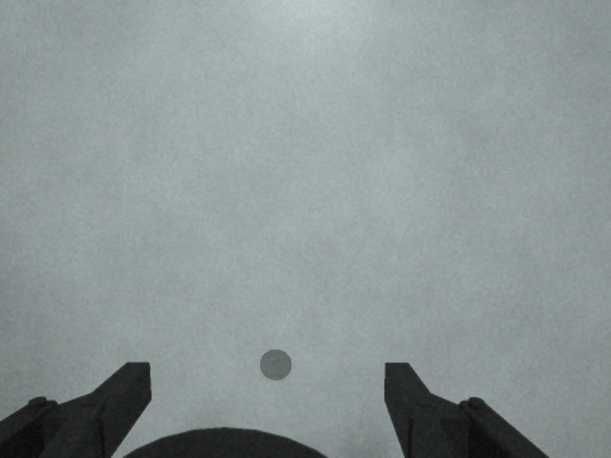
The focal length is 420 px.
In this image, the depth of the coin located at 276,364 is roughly 29.3 centimetres.
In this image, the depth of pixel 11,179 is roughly 28.1 centimetres.
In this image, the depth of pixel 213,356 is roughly 29.5 centimetres.
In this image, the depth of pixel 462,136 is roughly 27.6 centimetres.
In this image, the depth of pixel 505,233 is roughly 28.3 centimetres.
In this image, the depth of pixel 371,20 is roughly 26.7 centimetres.
